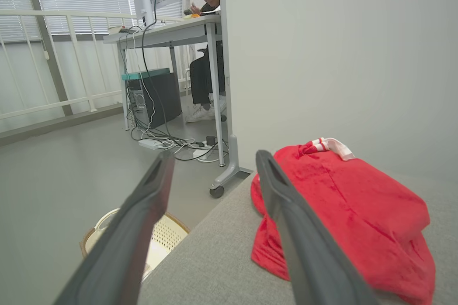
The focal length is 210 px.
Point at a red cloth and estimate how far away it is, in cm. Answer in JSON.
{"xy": [372, 214], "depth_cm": 24.2}
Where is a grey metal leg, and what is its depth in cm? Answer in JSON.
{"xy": [211, 26], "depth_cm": 97.9}
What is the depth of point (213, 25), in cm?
98.3
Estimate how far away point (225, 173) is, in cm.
105.0
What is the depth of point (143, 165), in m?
1.412
